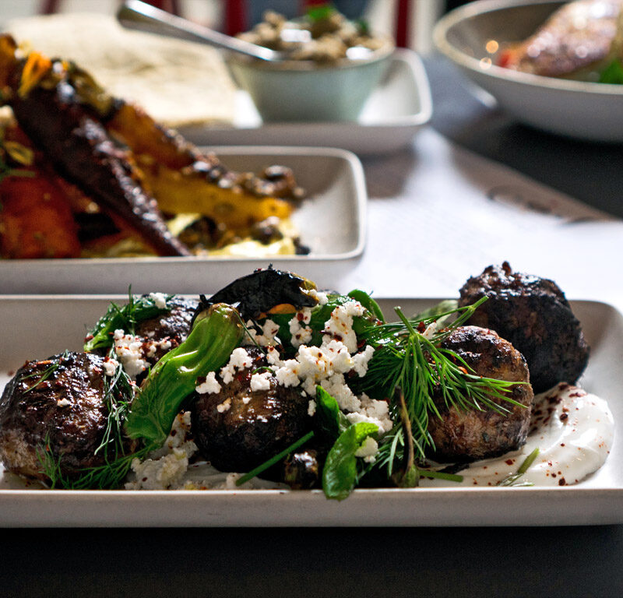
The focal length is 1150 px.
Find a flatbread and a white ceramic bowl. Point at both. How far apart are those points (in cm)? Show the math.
Flatbread: at (138, 65), depth: about 79.0 cm
White ceramic bowl: at (310, 86), depth: about 71.9 cm
Difference in the image plane: about 12.2 cm
Depth difference = 79.0 - 71.9 = 7.1 cm
Total distance = sqrt(difference in the image plane^2 + depth difference^2) = sqrt(12.2^2 + 7.1^2) = 14.1 cm
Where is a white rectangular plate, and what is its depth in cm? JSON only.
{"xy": [357, 136], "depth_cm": 70.4}
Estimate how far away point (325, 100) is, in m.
0.72
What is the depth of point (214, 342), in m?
0.45
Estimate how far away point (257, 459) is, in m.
0.44
